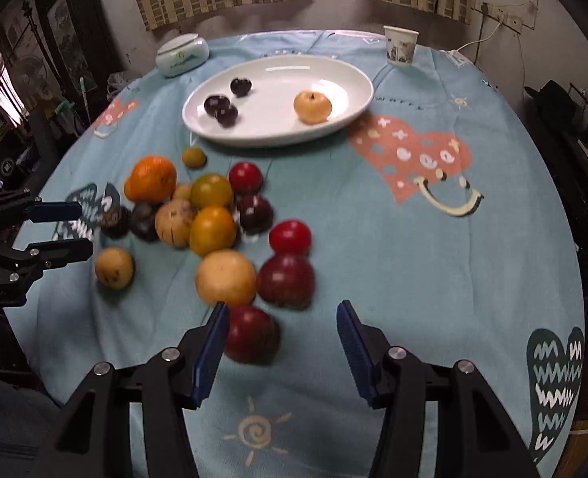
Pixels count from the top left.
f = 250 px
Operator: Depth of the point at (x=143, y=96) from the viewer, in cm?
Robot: 40.2 cm.
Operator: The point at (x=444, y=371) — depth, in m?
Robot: 0.070 m.
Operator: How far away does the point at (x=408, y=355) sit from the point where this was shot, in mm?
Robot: 72 mm.
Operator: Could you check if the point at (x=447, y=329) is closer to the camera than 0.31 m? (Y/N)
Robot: Y.
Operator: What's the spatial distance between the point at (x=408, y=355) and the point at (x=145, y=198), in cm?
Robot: 22.6 cm.
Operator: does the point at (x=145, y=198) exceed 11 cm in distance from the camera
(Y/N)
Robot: Y.
